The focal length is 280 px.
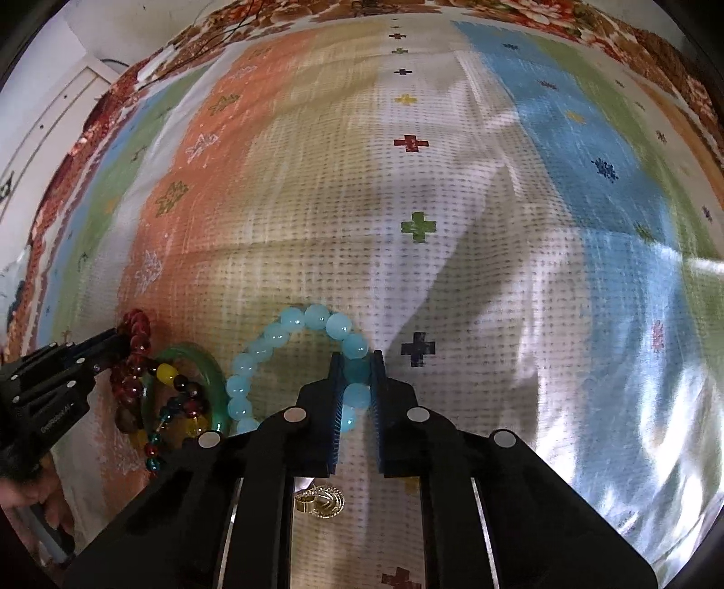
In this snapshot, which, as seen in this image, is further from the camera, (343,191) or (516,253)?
(343,191)

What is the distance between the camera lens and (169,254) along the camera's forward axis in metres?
0.161

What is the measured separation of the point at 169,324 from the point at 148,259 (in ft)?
0.214

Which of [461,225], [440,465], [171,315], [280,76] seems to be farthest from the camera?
[280,76]

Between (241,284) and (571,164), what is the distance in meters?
0.214

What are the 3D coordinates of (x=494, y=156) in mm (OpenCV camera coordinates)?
(78, -82, 134)

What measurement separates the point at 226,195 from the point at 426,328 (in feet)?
0.504

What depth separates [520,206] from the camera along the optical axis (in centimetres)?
12.0

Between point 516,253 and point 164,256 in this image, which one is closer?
point 516,253

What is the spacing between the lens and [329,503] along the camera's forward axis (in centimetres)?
9.6

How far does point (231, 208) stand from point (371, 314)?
115 mm

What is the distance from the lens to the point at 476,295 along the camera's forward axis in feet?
0.369

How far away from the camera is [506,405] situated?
9.5cm

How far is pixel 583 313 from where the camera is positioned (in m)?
0.097

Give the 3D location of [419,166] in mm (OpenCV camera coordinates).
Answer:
(32, -72, 140)

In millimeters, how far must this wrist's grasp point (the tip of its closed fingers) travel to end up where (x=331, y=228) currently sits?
73

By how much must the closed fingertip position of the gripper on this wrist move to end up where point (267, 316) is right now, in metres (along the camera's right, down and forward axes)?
(-0.046, -0.027, 0.001)

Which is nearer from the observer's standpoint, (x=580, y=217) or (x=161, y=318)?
(x=580, y=217)

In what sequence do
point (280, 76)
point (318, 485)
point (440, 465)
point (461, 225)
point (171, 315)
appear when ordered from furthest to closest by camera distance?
point (280, 76), point (171, 315), point (461, 225), point (318, 485), point (440, 465)

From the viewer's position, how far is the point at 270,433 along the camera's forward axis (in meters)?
0.069

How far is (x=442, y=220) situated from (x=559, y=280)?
6.3cm

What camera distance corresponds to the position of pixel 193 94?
0.840ft

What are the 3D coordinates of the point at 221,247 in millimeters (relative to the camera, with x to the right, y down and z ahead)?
(-84, -30, 150)

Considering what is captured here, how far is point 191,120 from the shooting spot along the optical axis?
22.7 centimetres

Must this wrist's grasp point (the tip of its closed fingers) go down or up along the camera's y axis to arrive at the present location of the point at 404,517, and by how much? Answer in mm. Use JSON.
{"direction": "down", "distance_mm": 56}

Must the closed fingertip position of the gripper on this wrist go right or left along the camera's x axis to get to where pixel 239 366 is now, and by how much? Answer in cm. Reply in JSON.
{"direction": "left", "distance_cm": 6.0}
